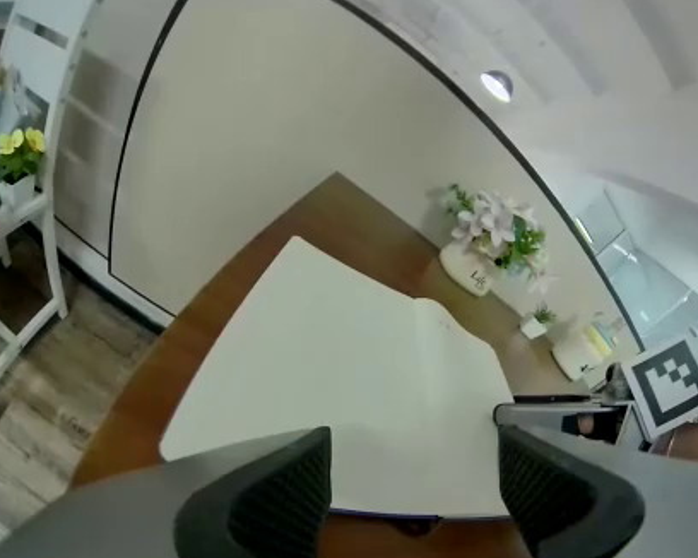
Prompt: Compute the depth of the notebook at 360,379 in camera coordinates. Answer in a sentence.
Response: The notebook at 360,379 lies at roughly 6.5 in from the camera.

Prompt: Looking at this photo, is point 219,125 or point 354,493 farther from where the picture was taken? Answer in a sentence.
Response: In terms of distance to the camera, between point 219,125 and point 354,493 the larger belongs to point 219,125.

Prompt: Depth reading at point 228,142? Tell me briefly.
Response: In camera coordinates, point 228,142 has a depth of 19.9 in.

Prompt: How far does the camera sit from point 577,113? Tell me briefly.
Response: Point 577,113 sits 98.7 in from the camera.

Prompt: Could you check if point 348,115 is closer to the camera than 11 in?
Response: nope

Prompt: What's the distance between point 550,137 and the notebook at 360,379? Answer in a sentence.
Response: As the crow flies, point 550,137 to the notebook at 360,379 is 180.1 in.

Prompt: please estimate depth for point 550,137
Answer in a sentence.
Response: In this image, the depth of point 550,137 is roughly 113.8 in.

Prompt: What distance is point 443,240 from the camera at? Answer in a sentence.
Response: From the look of it, point 443,240 is 21.2 in from the camera.

